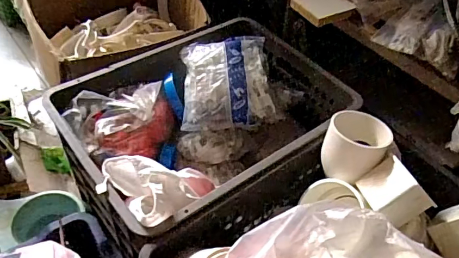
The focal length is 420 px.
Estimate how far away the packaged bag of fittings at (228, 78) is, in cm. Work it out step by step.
Endpoints: (183, 115), (277, 115)
Real size ≈ 18.7 cm
Size in pixels = 277 - 183 = 94 px
Depth = focal length * real size / size in pixels = 420 * 18.7 / 94 = 83.6 cm
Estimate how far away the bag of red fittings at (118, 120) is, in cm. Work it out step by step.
Endpoints: (62, 115), (174, 115)
Real size ≈ 20.7 cm
Size in pixels = 174 - 62 = 112 px
Depth = focal length * real size / size in pixels = 420 * 20.7 / 112 = 77.6 cm
